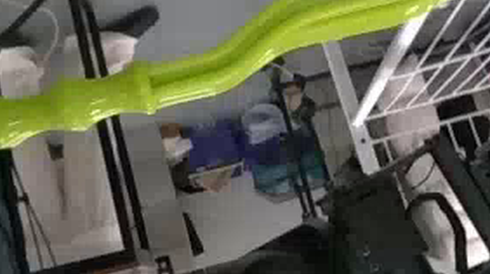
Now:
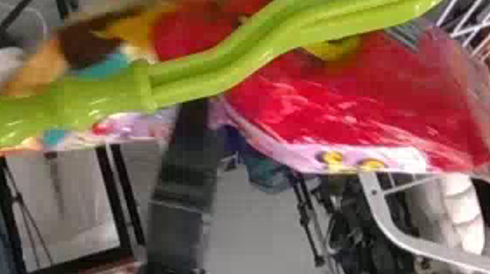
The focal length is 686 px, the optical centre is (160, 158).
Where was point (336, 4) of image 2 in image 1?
moved
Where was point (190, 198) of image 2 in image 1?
moved
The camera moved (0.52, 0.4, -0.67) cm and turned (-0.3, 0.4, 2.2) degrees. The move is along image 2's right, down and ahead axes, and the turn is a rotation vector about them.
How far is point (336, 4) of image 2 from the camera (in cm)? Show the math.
In image 1: it moved, so can't triangulate
Depth: about 15.8 cm
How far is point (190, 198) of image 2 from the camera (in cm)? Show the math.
In image 1: it moved, so can't triangulate
Depth: about 29.2 cm
